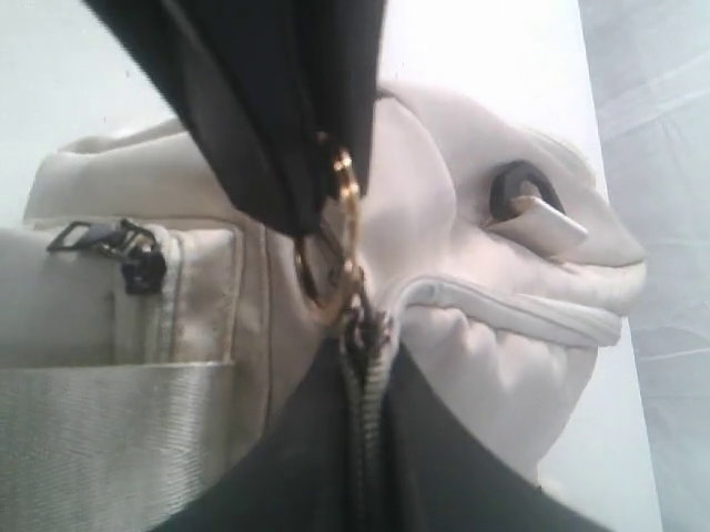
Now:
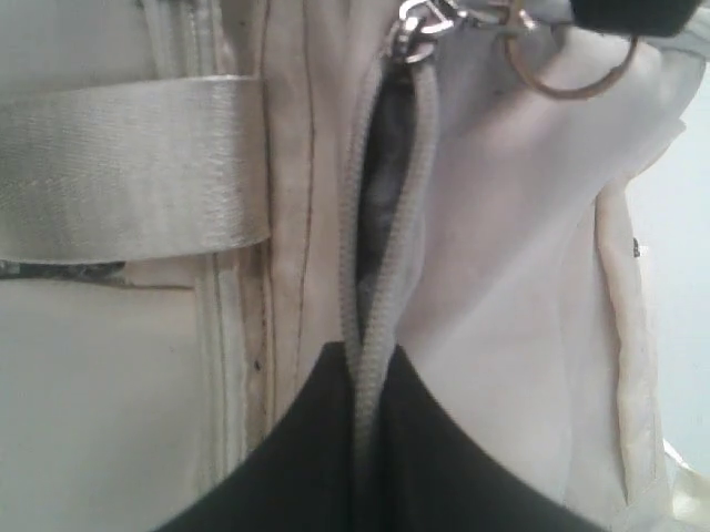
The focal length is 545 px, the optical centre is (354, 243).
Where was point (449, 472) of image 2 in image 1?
on the gripper
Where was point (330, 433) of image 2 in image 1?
on the gripper
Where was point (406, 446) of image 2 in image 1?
on the gripper
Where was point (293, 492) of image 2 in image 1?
on the gripper
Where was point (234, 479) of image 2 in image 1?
on the gripper
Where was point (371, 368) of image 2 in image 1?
moved
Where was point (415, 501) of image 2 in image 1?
on the gripper
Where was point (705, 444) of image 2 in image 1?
out of view
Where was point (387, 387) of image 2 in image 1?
on the gripper
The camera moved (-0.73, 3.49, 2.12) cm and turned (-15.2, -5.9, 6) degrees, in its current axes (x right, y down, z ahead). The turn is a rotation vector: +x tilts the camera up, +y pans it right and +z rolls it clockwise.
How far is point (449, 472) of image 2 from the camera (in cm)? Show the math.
Same point in image 1: it moves with the camera, so can't triangulate
Depth ≈ 7.1 cm
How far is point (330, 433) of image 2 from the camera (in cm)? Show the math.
Same point in image 1: it moves with the camera, so can't triangulate
Depth ≈ 8.2 cm
